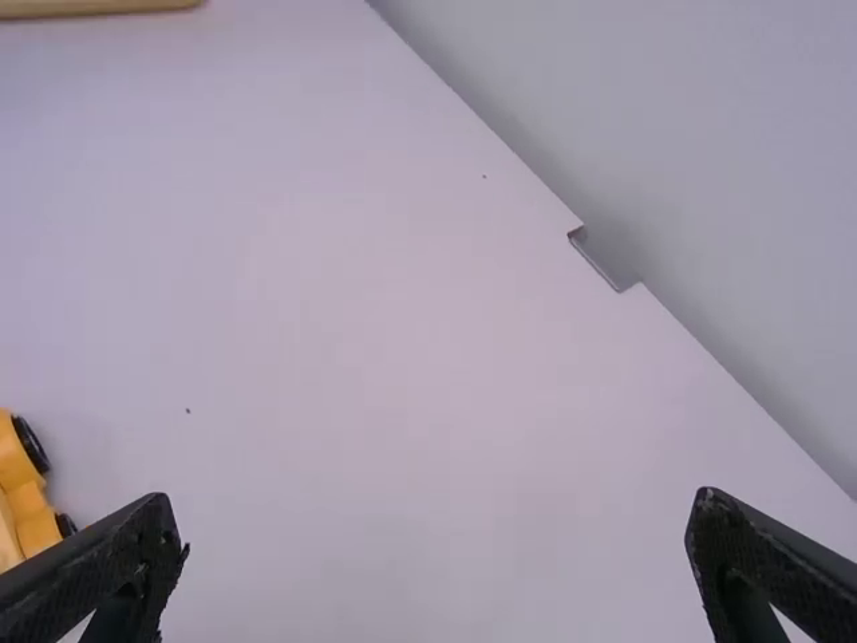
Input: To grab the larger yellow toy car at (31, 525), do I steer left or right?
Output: left
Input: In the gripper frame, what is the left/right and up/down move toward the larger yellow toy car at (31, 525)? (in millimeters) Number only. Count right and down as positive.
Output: [-150, 79]
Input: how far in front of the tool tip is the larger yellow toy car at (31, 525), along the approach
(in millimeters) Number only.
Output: 72
